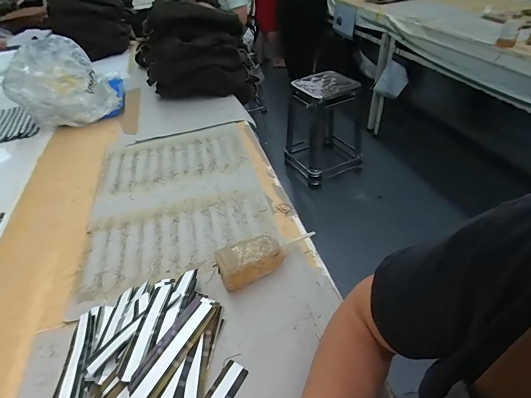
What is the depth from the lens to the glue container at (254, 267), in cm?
51.9
